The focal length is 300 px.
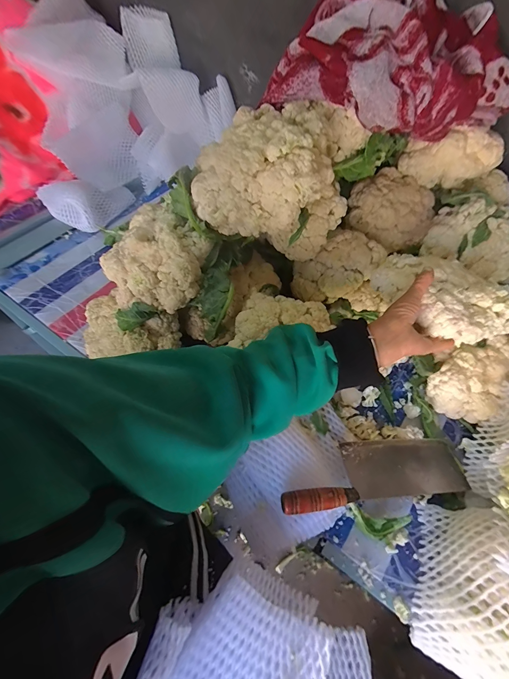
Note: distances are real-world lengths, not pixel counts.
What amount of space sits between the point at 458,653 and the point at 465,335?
0.365 meters

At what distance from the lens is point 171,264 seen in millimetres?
456

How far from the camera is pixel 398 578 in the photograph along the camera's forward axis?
41.2 centimetres

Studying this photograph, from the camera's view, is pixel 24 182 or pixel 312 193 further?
pixel 24 182

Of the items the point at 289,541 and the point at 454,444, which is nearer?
the point at 289,541

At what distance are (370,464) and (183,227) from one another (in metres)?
0.469

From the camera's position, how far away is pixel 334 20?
49.1 cm

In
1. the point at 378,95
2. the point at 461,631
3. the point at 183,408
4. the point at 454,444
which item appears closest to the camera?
the point at 183,408

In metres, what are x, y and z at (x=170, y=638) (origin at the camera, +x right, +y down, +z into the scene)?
(-0.085, 0.304, 0.305)

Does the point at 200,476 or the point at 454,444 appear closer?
the point at 200,476

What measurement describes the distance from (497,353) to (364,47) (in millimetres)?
491

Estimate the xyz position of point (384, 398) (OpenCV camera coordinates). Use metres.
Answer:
(0.239, 0.109, 0.550)

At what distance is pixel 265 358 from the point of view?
32.1 cm

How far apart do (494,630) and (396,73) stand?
2.198ft

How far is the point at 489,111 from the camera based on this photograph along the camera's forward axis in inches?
20.21

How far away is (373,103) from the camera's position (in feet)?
1.294

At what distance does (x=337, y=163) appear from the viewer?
495 millimetres

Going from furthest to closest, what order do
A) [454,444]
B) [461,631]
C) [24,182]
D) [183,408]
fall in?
[24,182], [454,444], [461,631], [183,408]

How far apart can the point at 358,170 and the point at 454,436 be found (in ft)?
1.585

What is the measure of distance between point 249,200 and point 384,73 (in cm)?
23.3

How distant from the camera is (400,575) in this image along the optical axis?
41.4cm

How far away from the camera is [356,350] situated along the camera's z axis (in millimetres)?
372

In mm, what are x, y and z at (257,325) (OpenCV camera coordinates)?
(5, -21, 451)
